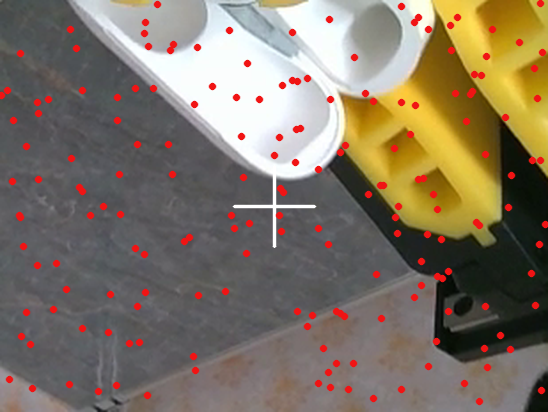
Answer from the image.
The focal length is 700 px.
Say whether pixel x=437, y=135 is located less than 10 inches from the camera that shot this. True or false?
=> True
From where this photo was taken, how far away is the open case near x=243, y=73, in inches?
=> Estimated at 4.8 inches.
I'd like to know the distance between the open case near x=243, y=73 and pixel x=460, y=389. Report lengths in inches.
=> approx 25.8 inches
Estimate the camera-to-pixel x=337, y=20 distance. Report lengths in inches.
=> 4.7 inches or so.
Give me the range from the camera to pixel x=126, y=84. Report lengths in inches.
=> About 20.0 inches from the camera.
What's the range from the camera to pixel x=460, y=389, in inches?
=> I'd say 28.1 inches.
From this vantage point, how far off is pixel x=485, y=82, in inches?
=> About 5.1 inches from the camera.
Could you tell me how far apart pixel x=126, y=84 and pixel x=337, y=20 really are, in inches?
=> 16.2 inches or so.
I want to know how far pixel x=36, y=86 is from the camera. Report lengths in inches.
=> Its depth is about 19.6 inches.
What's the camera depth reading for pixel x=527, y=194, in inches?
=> It's about 6.2 inches away.
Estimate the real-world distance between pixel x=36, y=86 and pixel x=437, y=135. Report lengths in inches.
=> About 16.5 inches, straight-line.
